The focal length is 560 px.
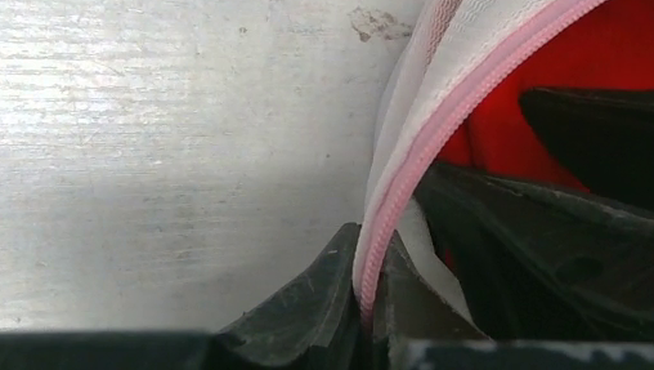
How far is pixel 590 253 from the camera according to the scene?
9.6 centimetres

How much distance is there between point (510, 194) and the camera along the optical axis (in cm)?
12.6

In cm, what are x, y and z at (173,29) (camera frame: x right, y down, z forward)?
(-4.2, -4.3, 15.7)

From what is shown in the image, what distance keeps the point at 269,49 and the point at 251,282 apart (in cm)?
6.9

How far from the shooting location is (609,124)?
0.477ft

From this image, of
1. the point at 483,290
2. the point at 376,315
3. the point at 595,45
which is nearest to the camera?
the point at 376,315

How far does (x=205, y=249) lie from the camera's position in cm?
16.2

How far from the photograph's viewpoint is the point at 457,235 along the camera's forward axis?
140mm

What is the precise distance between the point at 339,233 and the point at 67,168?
72mm

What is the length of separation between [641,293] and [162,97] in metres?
0.13

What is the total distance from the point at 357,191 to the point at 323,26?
53 millimetres

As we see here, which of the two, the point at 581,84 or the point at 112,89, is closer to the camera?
the point at 112,89

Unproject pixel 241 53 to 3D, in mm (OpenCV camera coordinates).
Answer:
(-24, -38, 164)

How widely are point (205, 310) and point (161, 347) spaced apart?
13.3cm

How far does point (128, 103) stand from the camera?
6.04 inches

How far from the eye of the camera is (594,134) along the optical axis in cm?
15.2

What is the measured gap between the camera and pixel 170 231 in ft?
0.52

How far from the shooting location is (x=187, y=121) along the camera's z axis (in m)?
0.16

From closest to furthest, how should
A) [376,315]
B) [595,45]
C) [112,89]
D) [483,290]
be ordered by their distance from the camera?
1. [376,315]
2. [483,290]
3. [112,89]
4. [595,45]

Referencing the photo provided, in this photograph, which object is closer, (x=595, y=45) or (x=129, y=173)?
(x=129, y=173)

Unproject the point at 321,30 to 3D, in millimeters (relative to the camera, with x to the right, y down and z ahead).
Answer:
(-1, -48, 173)

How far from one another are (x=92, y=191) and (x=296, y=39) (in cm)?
7.1

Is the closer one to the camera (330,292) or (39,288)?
(330,292)
